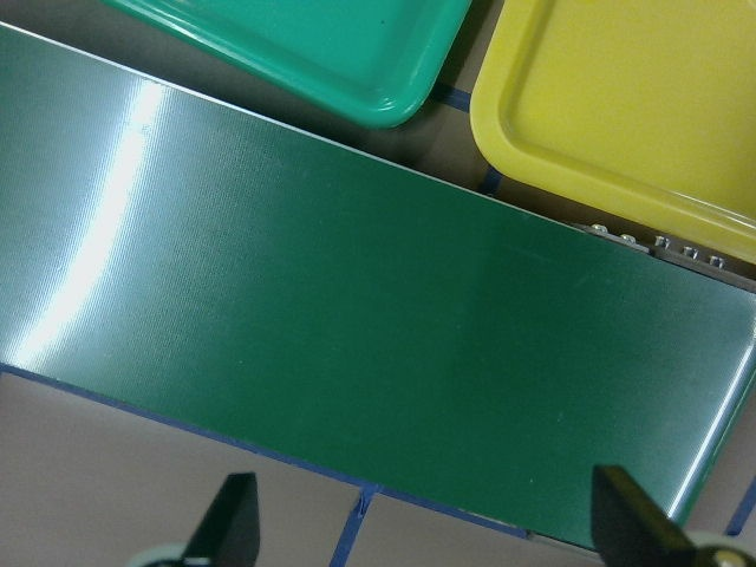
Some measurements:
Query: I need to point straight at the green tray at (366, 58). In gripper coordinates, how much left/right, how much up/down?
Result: left by 2.0 cm, then up by 16.4 cm
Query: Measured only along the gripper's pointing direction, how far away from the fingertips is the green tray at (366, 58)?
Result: 15.7 cm
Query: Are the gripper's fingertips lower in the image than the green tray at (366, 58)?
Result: yes
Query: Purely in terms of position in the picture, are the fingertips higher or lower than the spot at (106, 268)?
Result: lower
